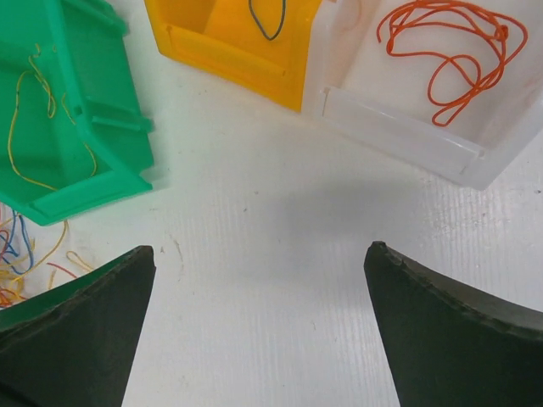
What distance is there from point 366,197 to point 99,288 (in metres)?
0.202

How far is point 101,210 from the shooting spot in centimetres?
33.3

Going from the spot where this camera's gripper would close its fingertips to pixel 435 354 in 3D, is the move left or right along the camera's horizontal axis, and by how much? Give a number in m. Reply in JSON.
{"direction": "right", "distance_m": 0.048}

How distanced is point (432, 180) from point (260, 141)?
127 mm

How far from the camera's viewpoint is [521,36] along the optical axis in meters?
0.226

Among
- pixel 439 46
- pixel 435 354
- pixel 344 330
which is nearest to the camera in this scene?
pixel 435 354

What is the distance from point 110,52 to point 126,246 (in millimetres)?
165

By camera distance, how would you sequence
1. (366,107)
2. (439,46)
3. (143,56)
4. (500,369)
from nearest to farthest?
(500,369) < (366,107) < (439,46) < (143,56)

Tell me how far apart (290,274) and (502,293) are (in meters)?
0.143

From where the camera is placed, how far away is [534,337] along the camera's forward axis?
0.058 meters

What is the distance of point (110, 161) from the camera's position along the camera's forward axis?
0.256 metres

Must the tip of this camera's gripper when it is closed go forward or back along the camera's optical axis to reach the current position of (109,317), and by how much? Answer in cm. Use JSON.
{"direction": "back", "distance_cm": 4.7}

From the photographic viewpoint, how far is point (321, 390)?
28.1 cm

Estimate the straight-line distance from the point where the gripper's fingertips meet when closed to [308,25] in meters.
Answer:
0.120

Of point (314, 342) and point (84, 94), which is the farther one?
point (314, 342)

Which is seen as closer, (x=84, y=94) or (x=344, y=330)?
(x=84, y=94)

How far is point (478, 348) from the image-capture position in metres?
0.074

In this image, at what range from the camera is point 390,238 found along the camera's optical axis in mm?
259

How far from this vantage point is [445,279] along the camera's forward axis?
103 millimetres

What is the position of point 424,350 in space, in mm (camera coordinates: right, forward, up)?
(40, 98, -39)

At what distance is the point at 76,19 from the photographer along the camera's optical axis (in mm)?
256

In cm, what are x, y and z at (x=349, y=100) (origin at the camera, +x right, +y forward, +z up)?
(4.6, 21.7, 6.1)

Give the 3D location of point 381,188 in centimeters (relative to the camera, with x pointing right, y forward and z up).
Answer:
(7.6, 25.9, 1.1)

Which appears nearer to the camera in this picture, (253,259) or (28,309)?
(28,309)

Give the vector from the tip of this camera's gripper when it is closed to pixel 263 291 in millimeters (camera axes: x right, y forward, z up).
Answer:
(0, 141, -52)

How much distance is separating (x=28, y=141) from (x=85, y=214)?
80 mm

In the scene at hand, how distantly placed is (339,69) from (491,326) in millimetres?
199
